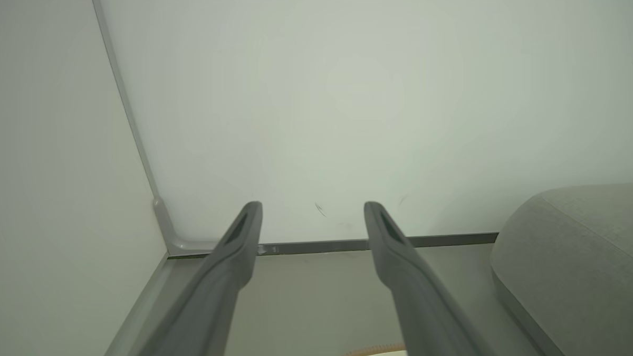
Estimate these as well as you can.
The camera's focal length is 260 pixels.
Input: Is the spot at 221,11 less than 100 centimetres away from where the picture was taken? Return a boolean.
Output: true
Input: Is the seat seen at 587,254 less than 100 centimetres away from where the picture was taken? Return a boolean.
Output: true
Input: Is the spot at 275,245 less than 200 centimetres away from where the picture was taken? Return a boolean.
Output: true
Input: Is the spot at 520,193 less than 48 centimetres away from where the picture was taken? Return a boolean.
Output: false
